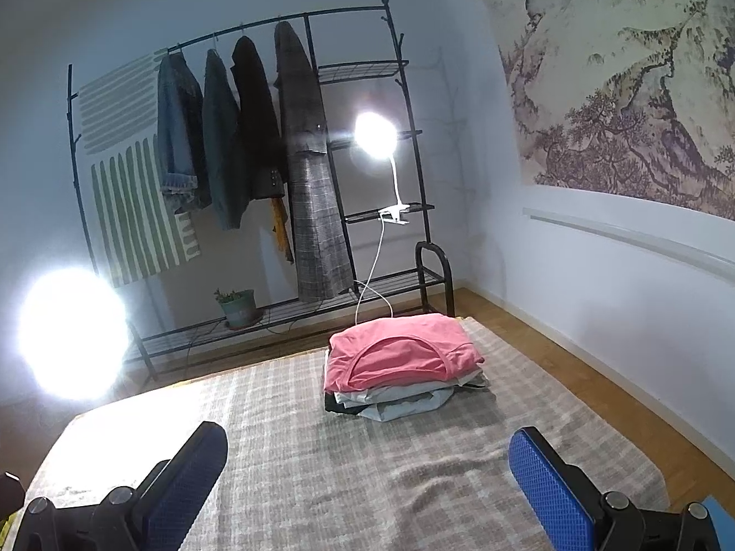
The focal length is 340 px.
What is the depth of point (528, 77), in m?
0.83
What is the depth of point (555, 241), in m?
1.06
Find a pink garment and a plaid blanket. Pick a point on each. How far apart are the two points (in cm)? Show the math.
Pink garment: at (416, 349), depth ≈ 57.8 cm
Plaid blanket: at (339, 534), depth ≈ 35.4 cm
Difference in the image plane ≈ 24.0 cm
Depth difference = 57.8 − 35.4 = 22.4 cm
Total distance = √(difference in the image plane² + depth difference²) = √(24.0² + 22.4²) = 32.8 cm
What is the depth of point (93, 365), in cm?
67.3
